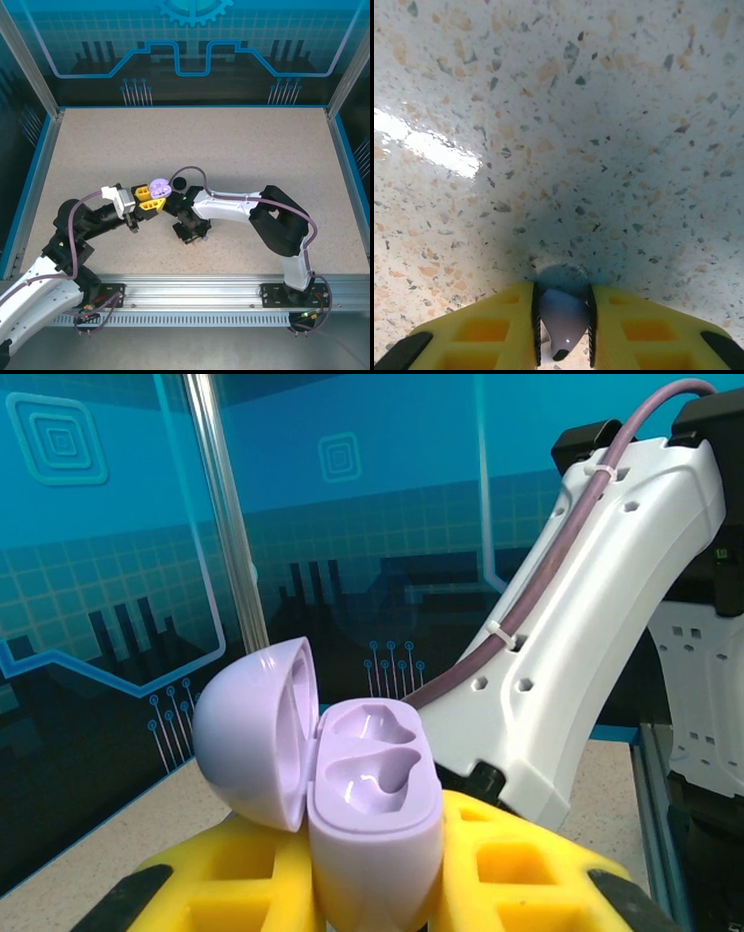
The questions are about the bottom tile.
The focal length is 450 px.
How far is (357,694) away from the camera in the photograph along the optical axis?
0.940m

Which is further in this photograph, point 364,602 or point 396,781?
point 364,602

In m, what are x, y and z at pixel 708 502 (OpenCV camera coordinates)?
(0.148, -0.066, 0.197)

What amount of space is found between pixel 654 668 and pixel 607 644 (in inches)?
23.89

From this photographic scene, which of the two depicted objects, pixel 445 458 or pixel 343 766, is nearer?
pixel 343 766

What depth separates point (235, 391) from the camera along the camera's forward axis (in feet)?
2.676

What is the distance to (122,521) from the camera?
0.719 m

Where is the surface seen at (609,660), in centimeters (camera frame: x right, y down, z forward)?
(9.8, 0.3, 18.6)

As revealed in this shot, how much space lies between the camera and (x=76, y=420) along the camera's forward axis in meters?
0.652

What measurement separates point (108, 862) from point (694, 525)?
704mm

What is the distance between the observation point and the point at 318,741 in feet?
0.255

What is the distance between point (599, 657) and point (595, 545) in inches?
1.89

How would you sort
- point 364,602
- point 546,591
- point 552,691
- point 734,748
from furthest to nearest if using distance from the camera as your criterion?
1. point 364,602
2. point 734,748
3. point 546,591
4. point 552,691

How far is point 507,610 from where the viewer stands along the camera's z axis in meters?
0.198

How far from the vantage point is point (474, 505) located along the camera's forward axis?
0.716 m

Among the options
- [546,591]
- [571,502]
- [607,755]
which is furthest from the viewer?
[607,755]

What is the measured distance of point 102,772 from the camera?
0.693 m

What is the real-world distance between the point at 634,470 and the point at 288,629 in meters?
0.809

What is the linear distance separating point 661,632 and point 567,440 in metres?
0.148

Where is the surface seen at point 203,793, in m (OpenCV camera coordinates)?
(-0.263, 0.221, 0.707)

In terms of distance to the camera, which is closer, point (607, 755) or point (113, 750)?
point (607, 755)

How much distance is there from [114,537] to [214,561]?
8.23 inches

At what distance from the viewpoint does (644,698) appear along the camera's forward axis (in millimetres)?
708
